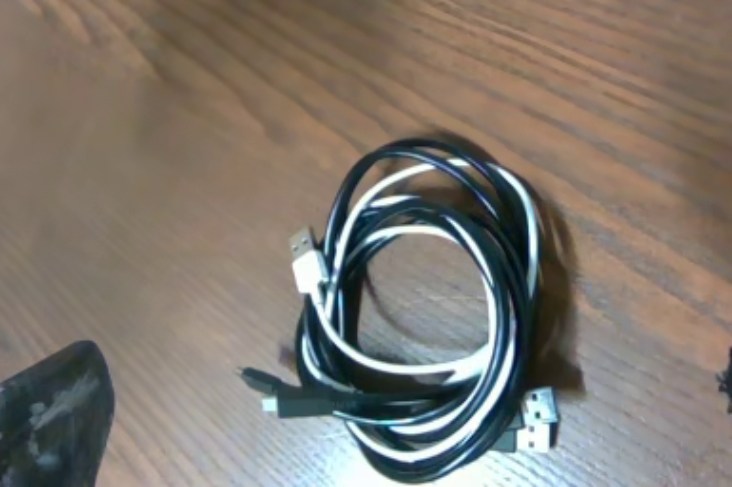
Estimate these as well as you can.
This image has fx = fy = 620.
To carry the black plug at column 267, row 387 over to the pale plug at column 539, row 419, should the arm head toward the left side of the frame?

no

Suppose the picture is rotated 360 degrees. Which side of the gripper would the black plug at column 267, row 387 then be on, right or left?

left

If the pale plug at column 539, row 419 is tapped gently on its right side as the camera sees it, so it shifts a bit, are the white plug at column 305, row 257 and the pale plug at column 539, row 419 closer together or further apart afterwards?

closer together

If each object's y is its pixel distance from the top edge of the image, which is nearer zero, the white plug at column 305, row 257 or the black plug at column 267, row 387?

the white plug

